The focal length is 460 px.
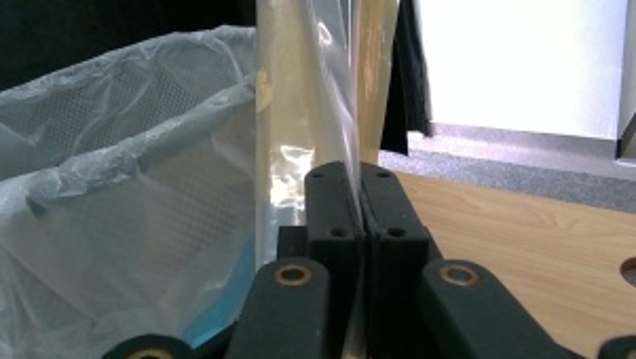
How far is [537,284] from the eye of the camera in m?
0.416

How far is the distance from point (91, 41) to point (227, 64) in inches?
42.80

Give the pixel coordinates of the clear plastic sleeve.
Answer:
(326, 70)

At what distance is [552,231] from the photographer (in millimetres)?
474

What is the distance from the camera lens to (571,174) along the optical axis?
5.423 ft

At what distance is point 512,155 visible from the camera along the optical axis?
1852mm

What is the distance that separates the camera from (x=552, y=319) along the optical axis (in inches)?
14.91

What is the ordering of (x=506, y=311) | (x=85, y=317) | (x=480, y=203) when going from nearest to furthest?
(x=506, y=311)
(x=85, y=317)
(x=480, y=203)

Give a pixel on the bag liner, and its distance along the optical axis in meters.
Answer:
[62, 229], 0.139 meters

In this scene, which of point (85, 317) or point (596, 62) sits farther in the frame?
point (596, 62)

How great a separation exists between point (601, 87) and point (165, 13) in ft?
4.727

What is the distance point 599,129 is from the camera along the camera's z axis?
1.648 m

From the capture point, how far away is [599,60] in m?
1.536

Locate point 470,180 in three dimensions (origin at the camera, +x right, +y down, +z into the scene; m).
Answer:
(0.576, 0.003, 1.757)

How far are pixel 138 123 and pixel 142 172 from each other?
21.0 cm

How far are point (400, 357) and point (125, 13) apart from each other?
1.364 m

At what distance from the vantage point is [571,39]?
1550mm

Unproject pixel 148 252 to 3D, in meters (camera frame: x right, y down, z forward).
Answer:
(-0.058, 0.025, 0.156)

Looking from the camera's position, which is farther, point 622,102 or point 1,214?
point 622,102
